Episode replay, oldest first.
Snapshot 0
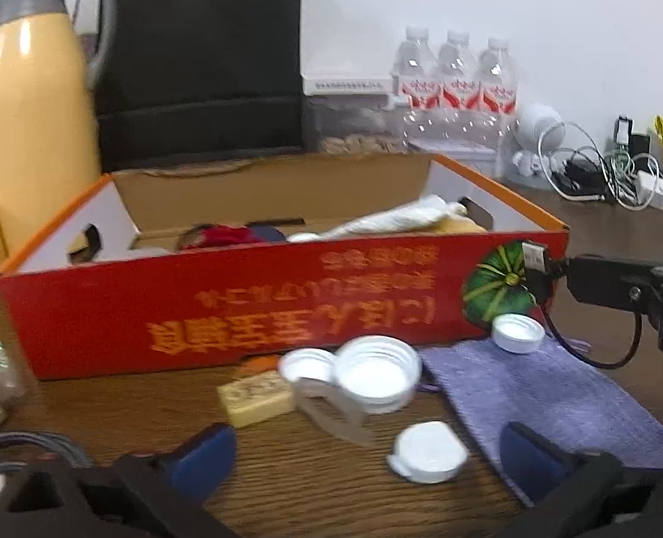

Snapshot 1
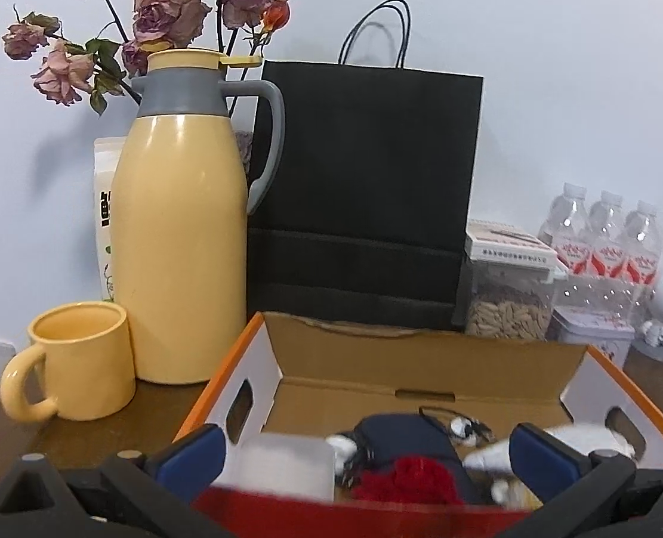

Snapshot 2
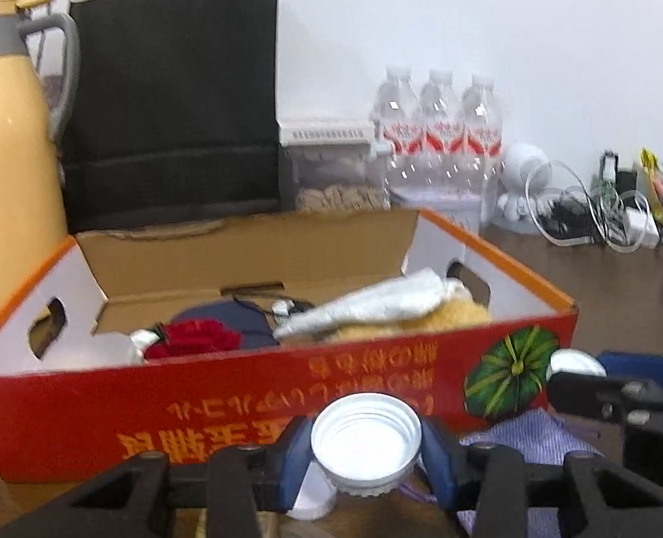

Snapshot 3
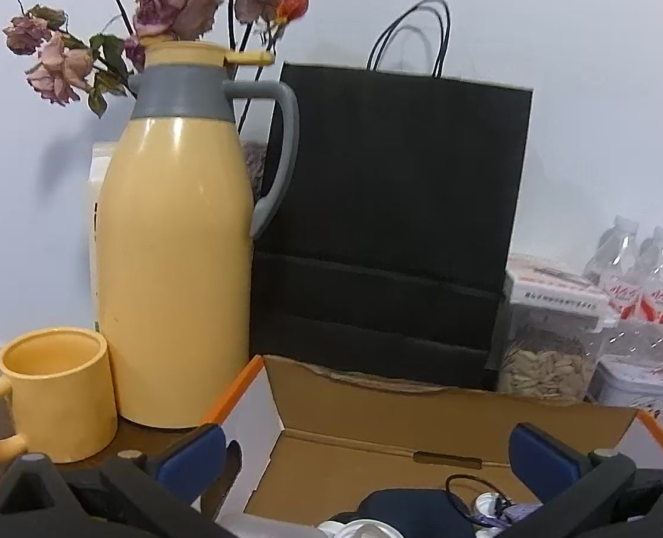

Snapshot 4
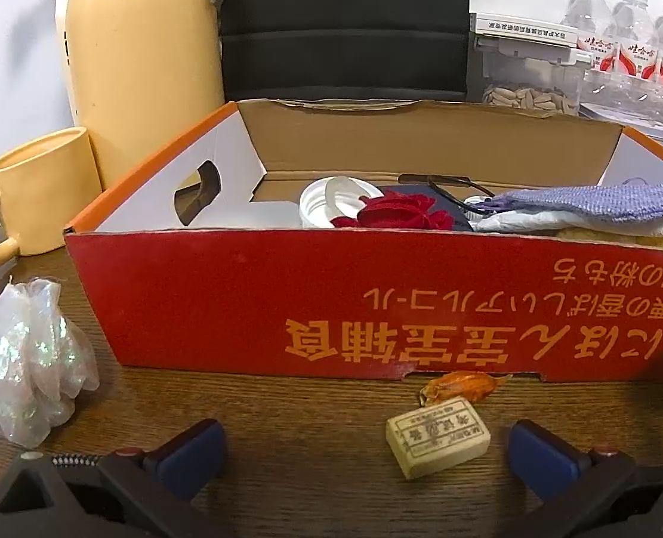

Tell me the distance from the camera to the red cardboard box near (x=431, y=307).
14.8 cm

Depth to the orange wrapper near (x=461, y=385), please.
15.7 cm

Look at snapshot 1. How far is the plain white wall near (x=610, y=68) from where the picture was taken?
50.8 cm

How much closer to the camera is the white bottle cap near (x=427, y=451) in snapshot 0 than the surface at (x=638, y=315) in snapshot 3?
27.9 cm

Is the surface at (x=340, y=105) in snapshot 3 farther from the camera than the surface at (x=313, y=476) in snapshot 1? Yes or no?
yes

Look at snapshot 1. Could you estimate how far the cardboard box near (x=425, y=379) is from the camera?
40.8 cm

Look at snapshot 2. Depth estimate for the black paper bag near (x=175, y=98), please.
44.3 cm

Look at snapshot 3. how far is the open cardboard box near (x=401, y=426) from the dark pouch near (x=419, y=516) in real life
10.2 cm

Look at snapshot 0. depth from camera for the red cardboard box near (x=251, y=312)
22.2 cm

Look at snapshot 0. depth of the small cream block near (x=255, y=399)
19.6 cm

